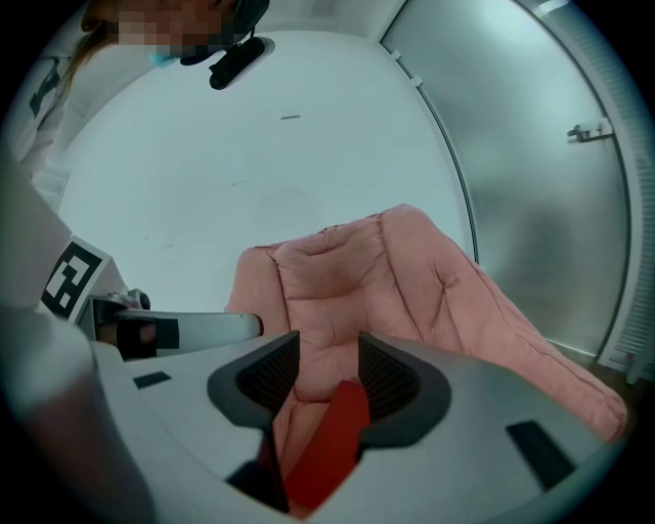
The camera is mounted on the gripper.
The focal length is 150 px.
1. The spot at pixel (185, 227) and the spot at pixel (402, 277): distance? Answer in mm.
Around 796 millimeters.
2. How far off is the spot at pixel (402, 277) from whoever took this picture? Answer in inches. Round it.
Around 16 inches.
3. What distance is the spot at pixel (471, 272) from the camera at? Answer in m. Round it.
Around 0.25 meters.
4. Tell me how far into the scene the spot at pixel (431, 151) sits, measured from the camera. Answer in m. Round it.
Around 0.69 meters.
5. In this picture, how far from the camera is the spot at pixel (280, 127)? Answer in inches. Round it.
Around 21 inches.
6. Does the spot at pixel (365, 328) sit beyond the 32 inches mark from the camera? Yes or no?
No.
